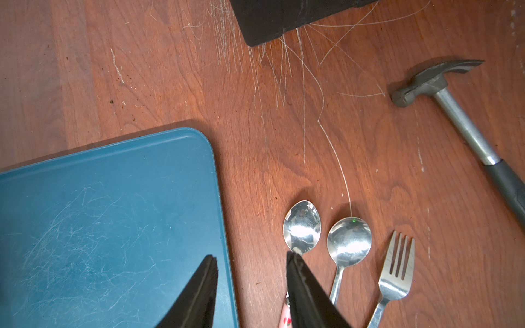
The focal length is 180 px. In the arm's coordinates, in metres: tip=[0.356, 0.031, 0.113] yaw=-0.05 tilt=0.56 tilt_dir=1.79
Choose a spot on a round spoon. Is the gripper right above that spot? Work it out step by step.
Round spoon: at (349, 242)
Spot straight below the gripper: (271, 219)
Error right in the image ≈ 0.073 m
Error up in the image ≈ -0.012 m
Image right, in the arm's axes = (cos(yaw), sin(yaw)) = (cos(-0.05), sin(-0.05)) = (0.999, -0.050)
Image up, in the arm's axes = (-sin(yaw), cos(yaw)) = (0.050, 0.999)
Move = error right · image right + error up · image up = 0.073 · (0.999, -0.050) + (-0.012) · (0.050, 0.999) = (0.072, -0.016) m
New position = tip + move = (0.356, 0.031) + (0.072, -0.016) = (0.428, 0.015) m
Length of the move = √(0.072² + (-0.016)²) = 0.074 m
Lined up (within 0.02 m)? 0.074 ≥ 0.02, so no
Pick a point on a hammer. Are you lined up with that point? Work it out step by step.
Hammer: at (429, 82)
Spot straight below the gripper: (271, 219)
Error right in the image ≈ 0.143 m
Error up in the image ≈ 0.121 m
Image right, in the arm's axes = (cos(yaw), sin(yaw)) = (cos(-0.05), sin(-0.05)) = (0.999, -0.050)
Image up, in the arm's axes = (-sin(yaw), cos(yaw)) = (0.050, 0.999)
Move = error right · image right + error up · image up = 0.143 · (0.999, -0.050) + 0.121 · (0.050, 0.999) = (0.149, 0.114) m
New position = tip + move = (0.356, 0.031) + (0.149, 0.114) = (0.505, 0.145) m
Length of the move = √(0.149² + 0.114²) = 0.188 m
Lined up (within 0.02 m)? 0.188 ≥ 0.02, so no
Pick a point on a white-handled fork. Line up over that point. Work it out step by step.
White-handled fork: at (396, 276)
Spot straight below the gripper: (271, 219)
Error right in the image ≈ 0.112 m
Error up in the image ≈ -0.038 m
Image right, in the arm's axes = (cos(yaw), sin(yaw)) = (cos(-0.05), sin(-0.05)) = (0.999, -0.050)
Image up, in the arm's axes = (-sin(yaw), cos(yaw)) = (0.050, 0.999)
Move = error right · image right + error up · image up = 0.112 · (0.999, -0.050) + (-0.038) · (0.050, 0.999) = (0.110, -0.044) m
New position = tip + move = (0.356, 0.031) + (0.110, -0.044) = (0.466, -0.013) m
Length of the move = √(0.110² + (-0.044)²) = 0.118 m
Lined up before the move (within 0.02 m)? 0.118 ≥ 0.02, so no
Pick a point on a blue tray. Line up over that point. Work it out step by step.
Blue tray: at (112, 221)
Spot straight below the gripper: (271, 219)
Error right in the image ≈ -0.196 m
Error up in the image ≈ -0.010 m
Image right, in the arm's axes = (cos(yaw), sin(yaw)) = (cos(-0.05), sin(-0.05)) = (0.999, -0.050)
Image up, in the arm's axes = (-sin(yaw), cos(yaw)) = (0.050, 0.999)
Move = error right · image right + error up · image up = -0.196 · (0.999, -0.050) + (-0.010) · (0.050, 0.999) = (-0.196, 0.000) m
New position = tip + move = (0.356, 0.031) + (-0.196, 0.000) = (0.160, 0.031) m
Length of the move = √((-0.196)² + 0.000²) = 0.196 m
Lined up before the move (within 0.02 m)? 0.196 ≥ 0.02, so no
